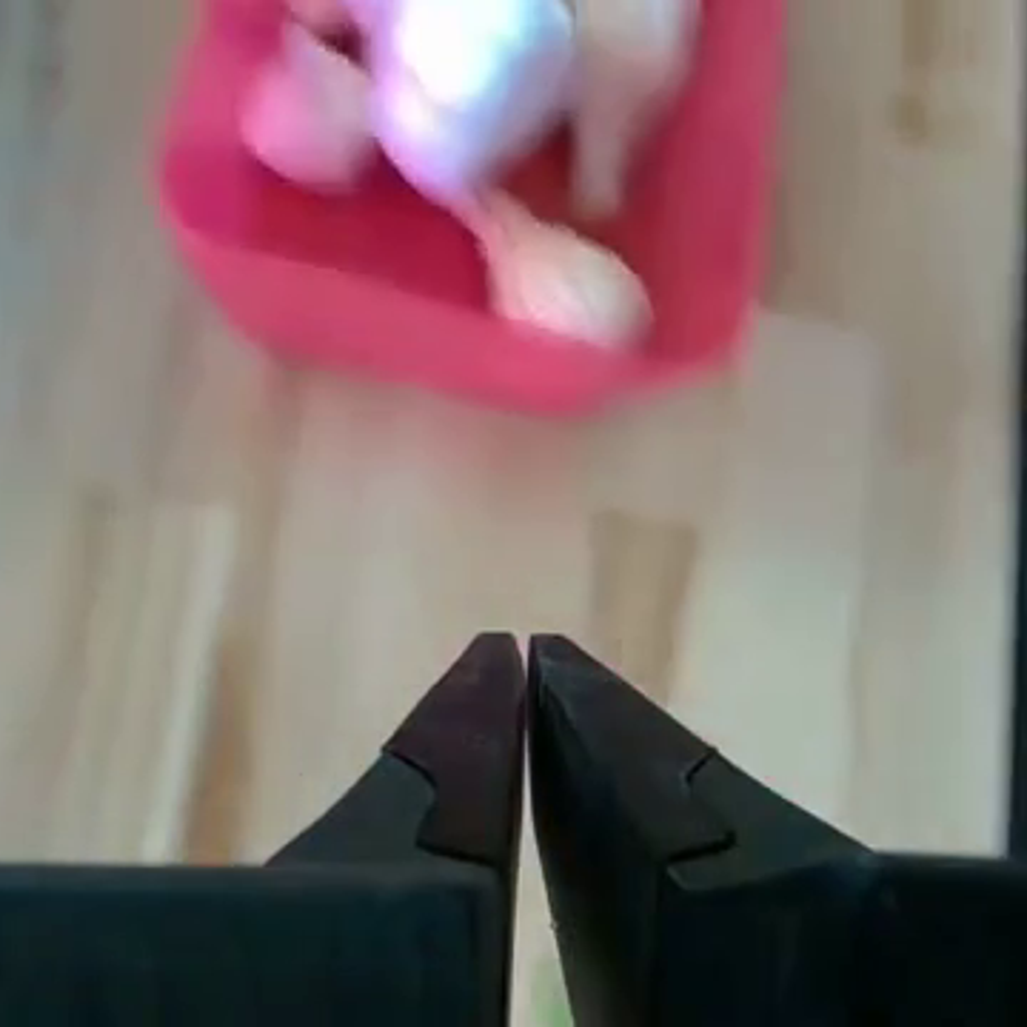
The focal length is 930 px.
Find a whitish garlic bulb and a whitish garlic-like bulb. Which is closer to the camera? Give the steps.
Whitish garlic bulb: pixel (614, 118), depth ≈ 25.4 cm
Whitish garlic-like bulb: pixel (569, 289), depth ≈ 22.1 cm
Comparison: 22.1 < 25.4
Closer to the camera: whitish garlic-like bulb
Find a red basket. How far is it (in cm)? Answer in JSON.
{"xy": [335, 295], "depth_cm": 20.2}
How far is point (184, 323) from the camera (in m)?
0.24
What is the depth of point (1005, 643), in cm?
27.7
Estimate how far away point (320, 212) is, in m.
0.25
